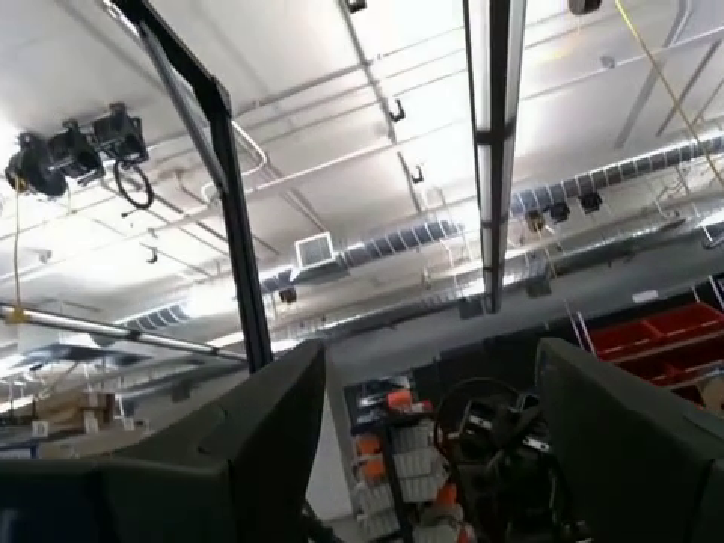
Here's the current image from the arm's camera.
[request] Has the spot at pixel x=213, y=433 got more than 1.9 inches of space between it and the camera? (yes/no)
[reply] Yes.
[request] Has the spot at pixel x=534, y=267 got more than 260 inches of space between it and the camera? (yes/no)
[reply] No.
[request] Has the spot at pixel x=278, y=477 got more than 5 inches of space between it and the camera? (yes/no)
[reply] No.
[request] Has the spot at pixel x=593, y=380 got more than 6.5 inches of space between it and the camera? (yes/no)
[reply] No.
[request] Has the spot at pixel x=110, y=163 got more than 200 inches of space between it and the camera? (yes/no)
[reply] No.
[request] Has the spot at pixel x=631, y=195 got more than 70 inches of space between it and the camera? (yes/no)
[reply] Yes.
